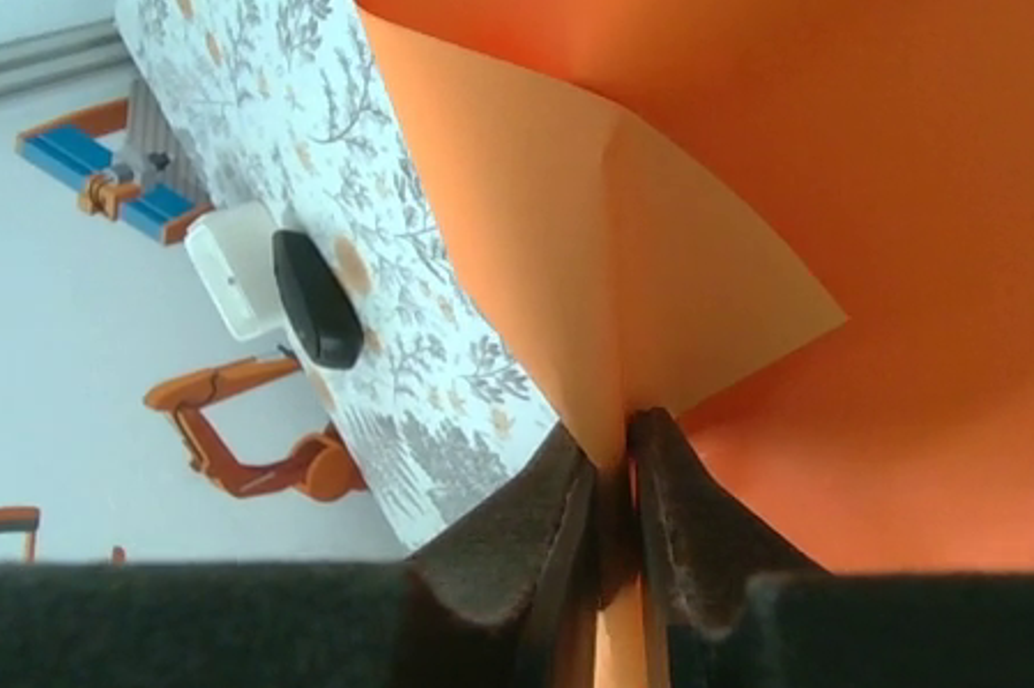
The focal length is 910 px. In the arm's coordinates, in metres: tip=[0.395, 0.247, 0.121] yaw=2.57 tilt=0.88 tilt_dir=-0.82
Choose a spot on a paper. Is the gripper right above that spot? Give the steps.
Paper: at (1005, 31)
Spot straight below the gripper: (977, 205)
Error right in the image ≈ 0.015 m
Error up in the image ≈ 0.055 m
Image right, in the arm's axes = (cos(yaw), sin(yaw)) = (cos(2.57), sin(2.57)) = (-0.841, 0.541)
Image up, in the arm's axes = (-sin(yaw), cos(yaw)) = (-0.541, -0.841)
Move = error right × image right + error up × image up = 0.015 × (-0.841, 0.541) + 0.055 × (-0.541, -0.841) = (-0.042, -0.038) m
New position = tip + move = (0.395, 0.247) + (-0.042, -0.038) = (0.353, 0.209) m
Length of the move = √((-0.042)² + (-0.038)²) = 0.057 m
Lined up (within 0.02 m)? 0.057 ≥ 0.02, so no
